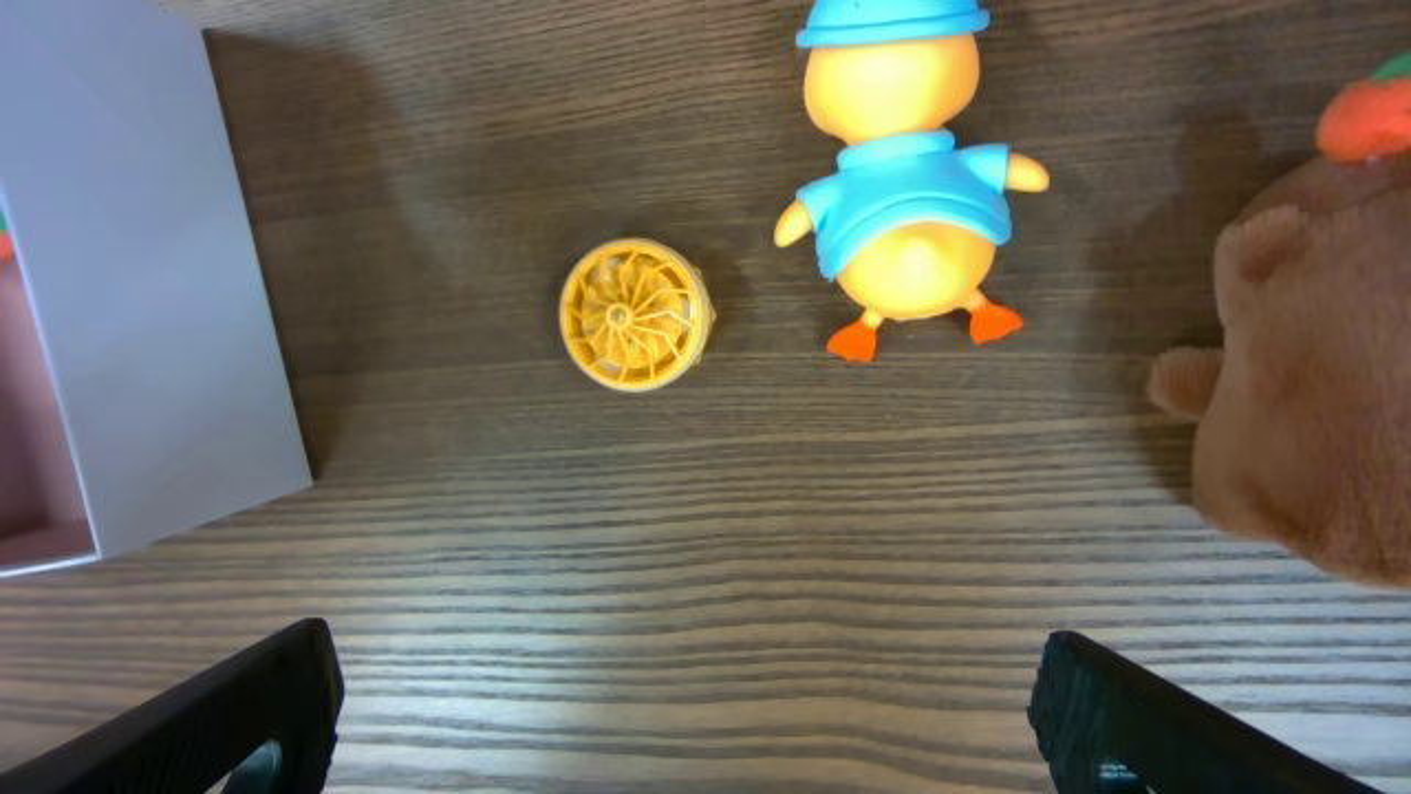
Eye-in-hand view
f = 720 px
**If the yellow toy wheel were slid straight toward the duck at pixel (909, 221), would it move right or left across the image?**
Right

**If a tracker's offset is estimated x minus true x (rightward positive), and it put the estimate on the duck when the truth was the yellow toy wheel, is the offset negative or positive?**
Positive

